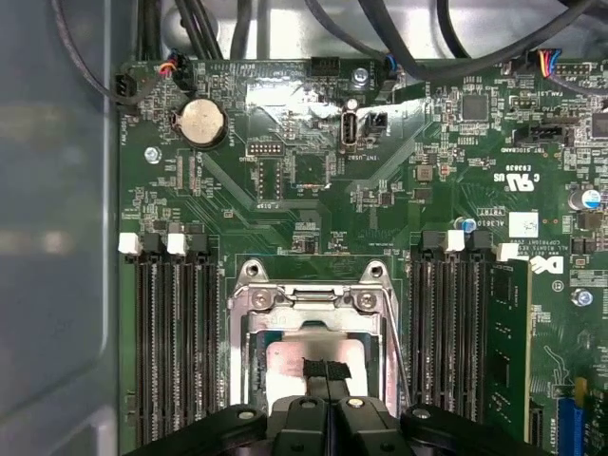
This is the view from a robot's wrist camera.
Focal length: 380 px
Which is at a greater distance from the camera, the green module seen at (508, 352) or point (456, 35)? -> point (456, 35)
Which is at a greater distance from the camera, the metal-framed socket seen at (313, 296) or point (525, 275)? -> the metal-framed socket seen at (313, 296)
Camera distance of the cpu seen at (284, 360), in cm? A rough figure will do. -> 16 cm
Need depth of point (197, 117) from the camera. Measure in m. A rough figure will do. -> 0.17 m
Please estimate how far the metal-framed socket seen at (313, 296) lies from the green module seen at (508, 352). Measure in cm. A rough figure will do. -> 8 cm
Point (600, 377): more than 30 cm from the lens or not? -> nope
